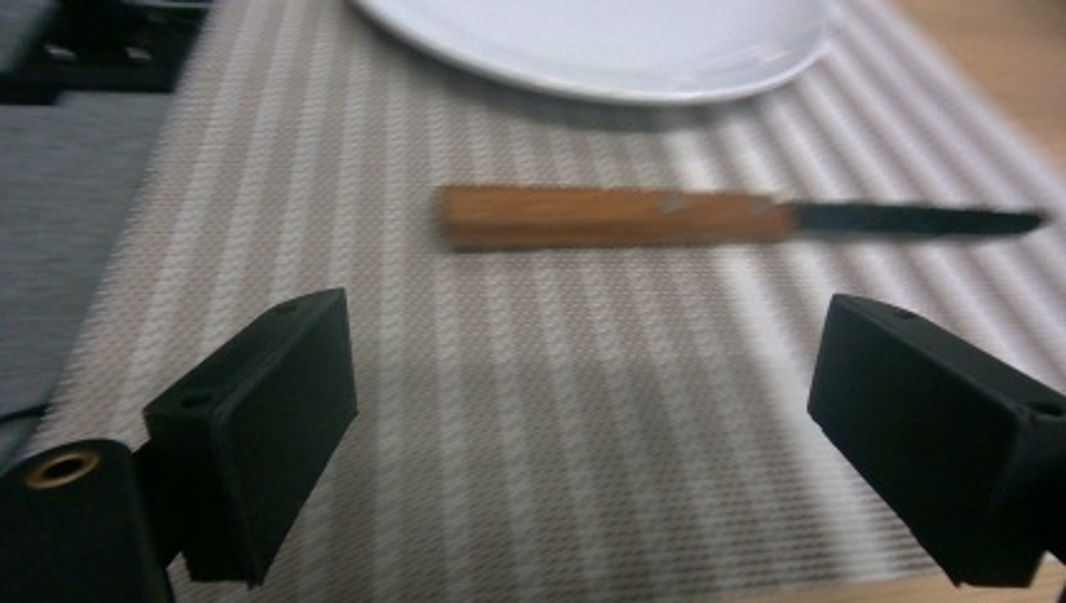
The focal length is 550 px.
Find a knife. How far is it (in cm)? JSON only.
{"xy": [617, 219], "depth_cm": 14.5}
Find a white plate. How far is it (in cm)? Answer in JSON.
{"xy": [604, 41], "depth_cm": 21.2}
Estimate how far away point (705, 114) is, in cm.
19.5
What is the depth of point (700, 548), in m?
0.107
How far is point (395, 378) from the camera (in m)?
0.120
